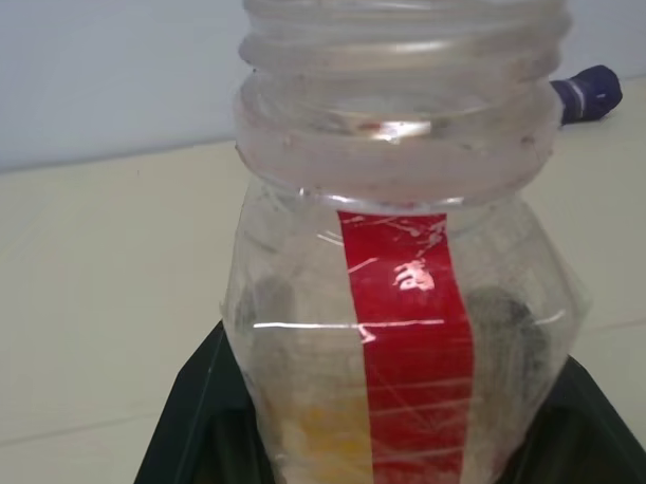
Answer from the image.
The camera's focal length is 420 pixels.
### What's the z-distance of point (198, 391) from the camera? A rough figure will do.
6 centimetres

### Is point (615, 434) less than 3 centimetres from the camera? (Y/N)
N

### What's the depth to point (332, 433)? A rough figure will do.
6 centimetres

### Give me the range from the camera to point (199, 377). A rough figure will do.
7 centimetres

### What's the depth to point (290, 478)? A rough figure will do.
7 centimetres

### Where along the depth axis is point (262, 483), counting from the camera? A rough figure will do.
7 centimetres

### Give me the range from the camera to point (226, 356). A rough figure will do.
7 centimetres

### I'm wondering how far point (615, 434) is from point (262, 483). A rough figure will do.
5 centimetres

